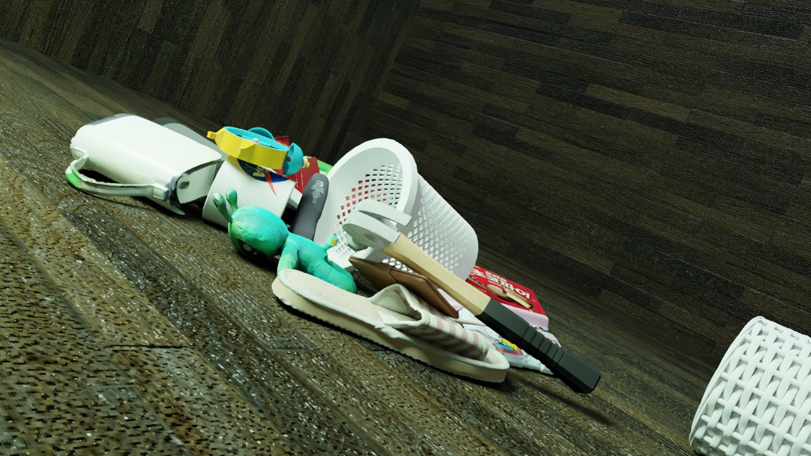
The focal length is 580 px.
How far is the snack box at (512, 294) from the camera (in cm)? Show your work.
Edges: (472, 268), (549, 320)
Actual size ≈ 16.5 cm
Size in pixels = √((549 - 472)² + (320 - 268)²) = 93 px
Depth = focal length · actual size / size in pixels = 580 · 16.5 / 93 = 102.9 cm
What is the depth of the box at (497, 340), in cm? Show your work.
Edges: (443, 296), (559, 342)
Actual size ≈ 17.0 cm
Size in pixels = √((559 - 443)² + (342 - 296)²) = 125 px
Depth = focal length · actual size / size in pixels = 580 · 17.0 / 125 = 78.9 cm
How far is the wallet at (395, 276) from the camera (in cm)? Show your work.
Edges: (349, 258), (458, 317)
Actual size ≈ 14.2 cm
Size in pixels = √((458 - 349)² + (317 - 258)²) = 124 px
Depth = focal length · actual size / size in pixels = 580 · 14.2 / 124 = 66.4 cm
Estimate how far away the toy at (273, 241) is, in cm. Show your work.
Edges: (215, 194), (356, 291)
Actual size ≈ 19.9 cm
Size in pixels = √((356 - 215)² + (291 - 194)²) = 171 px
Depth = focal length · actual size / size in pixels = 580 · 19.9 / 171 = 67.5 cm
